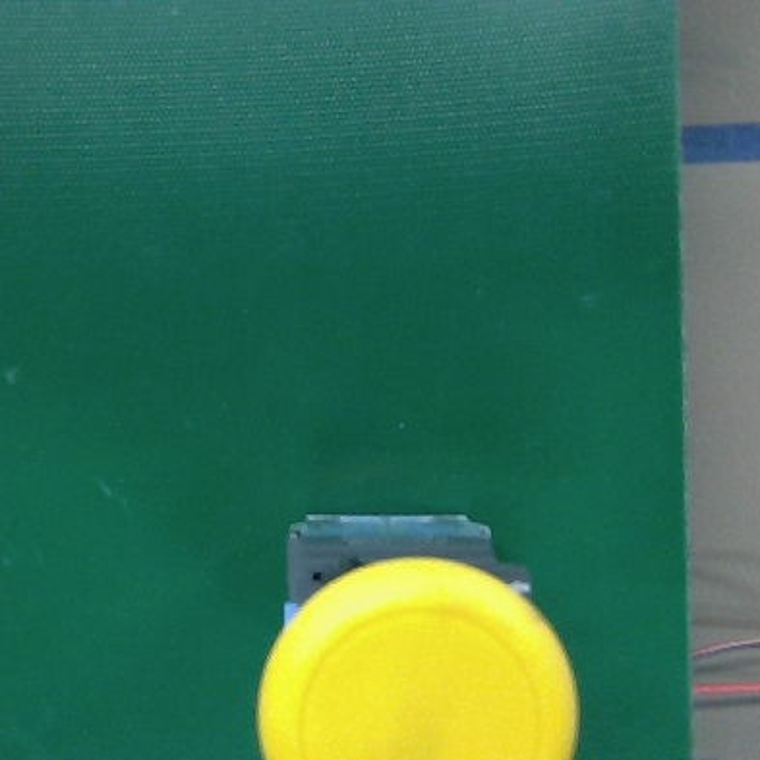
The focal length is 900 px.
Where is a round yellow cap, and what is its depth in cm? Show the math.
Location: (416, 710)
Opposite edges: (260, 716), (577, 716)
Size in the image = 577 − 260 = 317 px
Physical size ≈ 4.8 cm
Distance = focal length × physical size ÷ size in the image = 900 × 4.8 ÷ 317 = 13.6 cm
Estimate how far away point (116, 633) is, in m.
0.177
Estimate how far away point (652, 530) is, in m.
0.175
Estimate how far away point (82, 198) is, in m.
0.168
